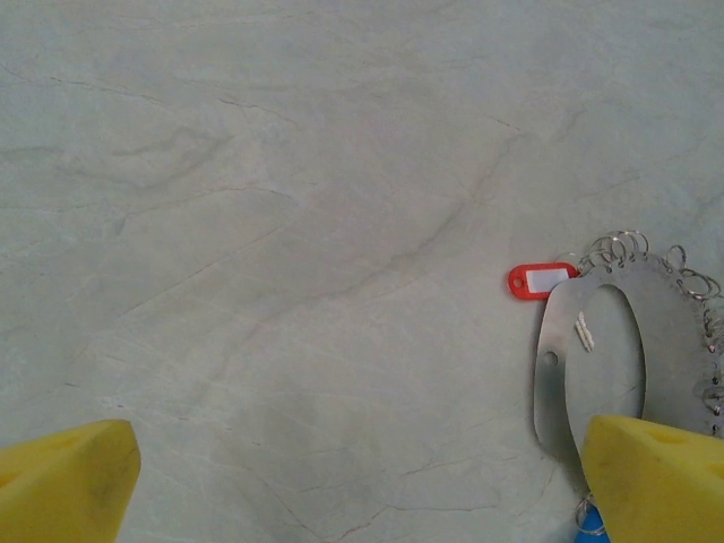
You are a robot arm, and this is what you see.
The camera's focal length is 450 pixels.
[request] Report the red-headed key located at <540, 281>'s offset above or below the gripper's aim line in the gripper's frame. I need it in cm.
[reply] 5.4cm down
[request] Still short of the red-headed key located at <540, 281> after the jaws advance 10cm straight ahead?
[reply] yes
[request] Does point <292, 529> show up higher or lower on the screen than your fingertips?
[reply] lower
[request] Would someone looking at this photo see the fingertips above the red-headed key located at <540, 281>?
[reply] no
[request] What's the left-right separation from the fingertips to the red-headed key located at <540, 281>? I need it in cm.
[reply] 11.6cm to the right
